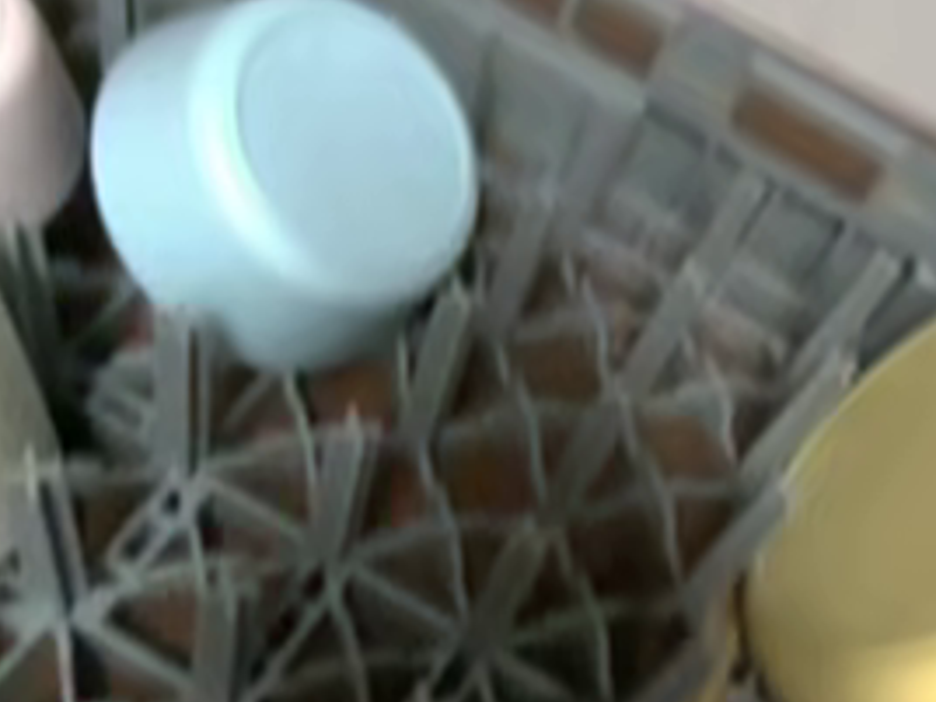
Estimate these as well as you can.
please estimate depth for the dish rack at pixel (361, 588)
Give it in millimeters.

349 mm

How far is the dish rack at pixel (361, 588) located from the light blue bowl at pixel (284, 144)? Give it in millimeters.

135 mm

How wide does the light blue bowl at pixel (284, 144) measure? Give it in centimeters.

11.1 cm

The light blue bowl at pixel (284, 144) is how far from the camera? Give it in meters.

0.324 m

